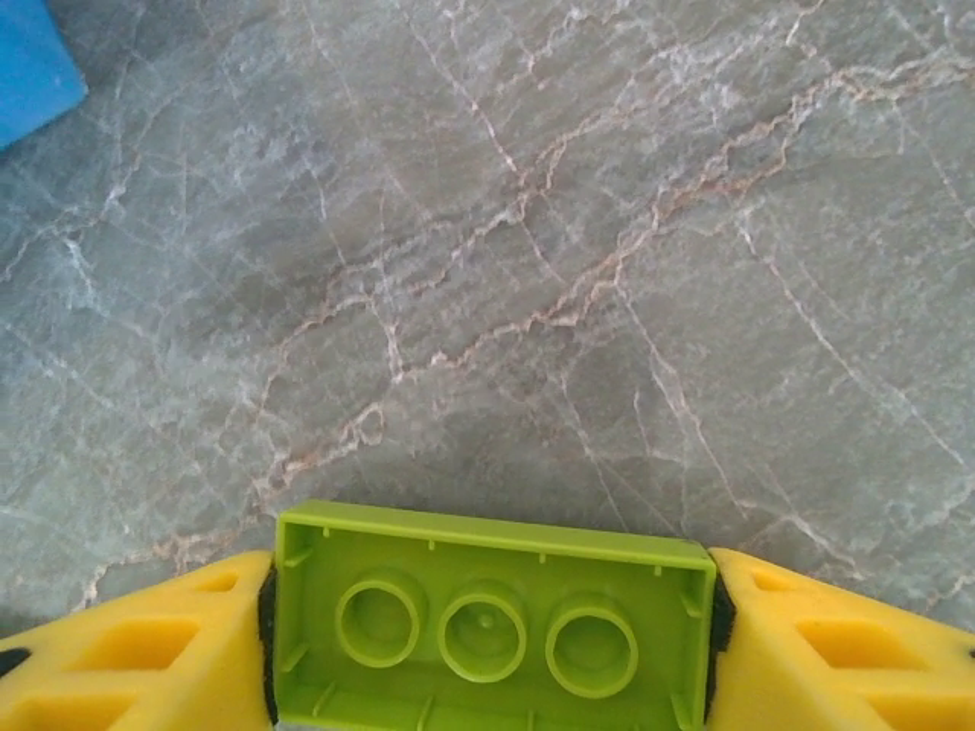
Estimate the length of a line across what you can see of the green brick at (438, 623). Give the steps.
True span: about 6.2 cm
Edges: (278, 610), (708, 647)
Apparent span = sqrt((708 - 278)^2 + (647 - 610)^2) = 432 px
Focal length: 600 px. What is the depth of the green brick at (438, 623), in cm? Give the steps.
Distance = focal length * true span / apparent span = 600 * 6.2 / 432 = 8.6 cm
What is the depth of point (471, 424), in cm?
10.0
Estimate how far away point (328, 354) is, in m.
0.10
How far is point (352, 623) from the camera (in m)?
0.09
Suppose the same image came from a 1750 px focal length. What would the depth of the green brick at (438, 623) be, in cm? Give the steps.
Distance = focal length * true span / apparent span = 1750 * 6.2 / 432 = 25.1 cm
